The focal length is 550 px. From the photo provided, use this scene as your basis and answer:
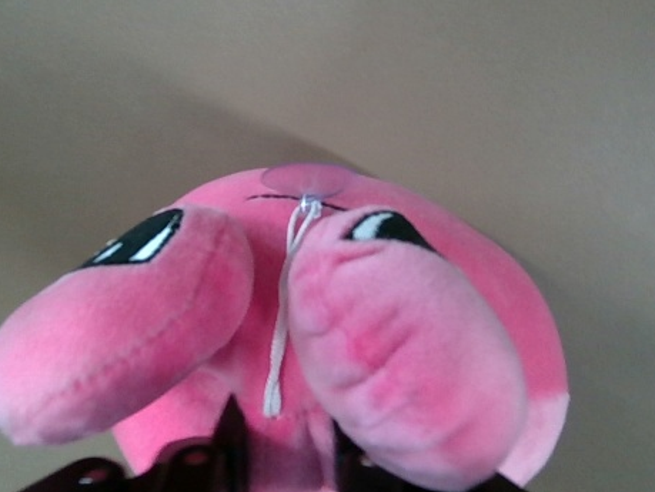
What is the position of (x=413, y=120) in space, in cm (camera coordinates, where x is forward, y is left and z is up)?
(25.5, -4.0, 5.9)

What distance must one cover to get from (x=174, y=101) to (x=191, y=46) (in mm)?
28

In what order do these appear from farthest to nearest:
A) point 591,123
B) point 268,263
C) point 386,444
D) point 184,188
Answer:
point 184,188 → point 591,123 → point 268,263 → point 386,444

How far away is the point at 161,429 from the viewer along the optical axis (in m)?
0.159

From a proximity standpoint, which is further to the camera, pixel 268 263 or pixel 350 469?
pixel 268 263

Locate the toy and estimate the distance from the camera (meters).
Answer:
(377, 318), 0.112 meters

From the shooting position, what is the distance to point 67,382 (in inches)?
4.28

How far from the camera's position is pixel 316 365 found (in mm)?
115

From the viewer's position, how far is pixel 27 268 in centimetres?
30.0

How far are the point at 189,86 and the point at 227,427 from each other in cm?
17.8

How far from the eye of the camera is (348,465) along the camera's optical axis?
0.120 m

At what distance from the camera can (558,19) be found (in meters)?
0.236

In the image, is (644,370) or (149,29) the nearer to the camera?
(149,29)

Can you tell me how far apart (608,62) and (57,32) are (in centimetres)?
25.6

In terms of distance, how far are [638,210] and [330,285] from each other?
20.4 cm

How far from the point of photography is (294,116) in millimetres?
260

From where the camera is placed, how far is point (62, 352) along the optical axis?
0.111m

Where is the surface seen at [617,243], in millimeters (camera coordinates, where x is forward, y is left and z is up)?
(263, -140, 1)
